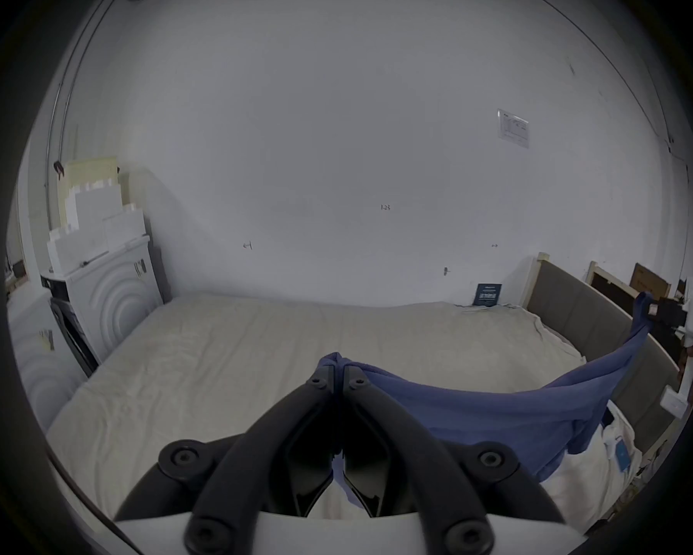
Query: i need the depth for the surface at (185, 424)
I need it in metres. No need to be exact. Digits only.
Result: 0.39
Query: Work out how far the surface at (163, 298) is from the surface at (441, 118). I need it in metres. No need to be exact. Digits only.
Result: 1.85
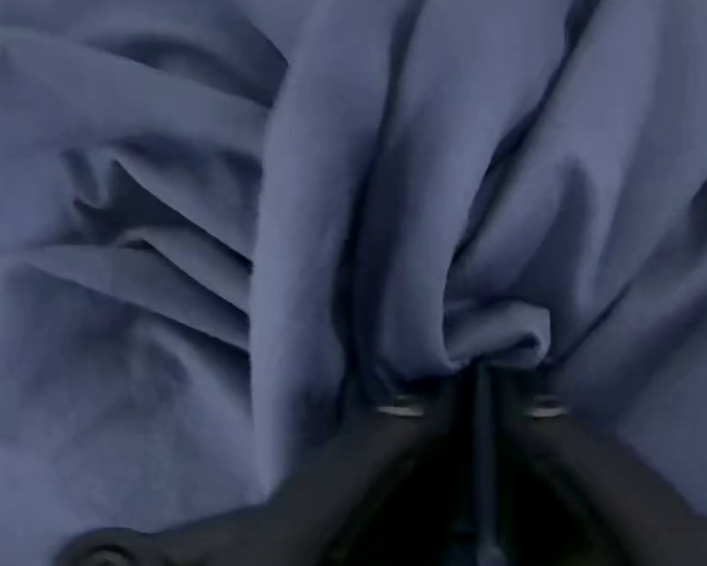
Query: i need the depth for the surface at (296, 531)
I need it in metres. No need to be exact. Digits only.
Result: 0.07
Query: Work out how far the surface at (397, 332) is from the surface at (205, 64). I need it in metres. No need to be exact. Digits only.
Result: 0.11
